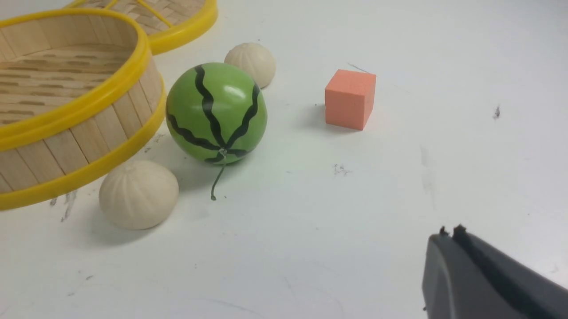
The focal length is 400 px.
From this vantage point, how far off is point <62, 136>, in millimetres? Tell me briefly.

Looking through the camera, point <62, 136> is about 286 millimetres away.

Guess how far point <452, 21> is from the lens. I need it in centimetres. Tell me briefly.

In camera coordinates, point <452, 21> has a depth of 46.8 centimetres.

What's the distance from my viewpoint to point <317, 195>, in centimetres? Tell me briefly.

Measured from the camera, point <317, 195> is 28.7 centimetres away.

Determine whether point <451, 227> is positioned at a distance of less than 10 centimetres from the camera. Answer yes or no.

No

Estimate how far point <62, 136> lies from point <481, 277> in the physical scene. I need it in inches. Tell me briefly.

The real-world distance between point <481, 277> and point <62, 136> is approximately 11.3 inches.

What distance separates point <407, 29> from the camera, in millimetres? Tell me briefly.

The range from the camera to point <407, 29> is 463 millimetres.

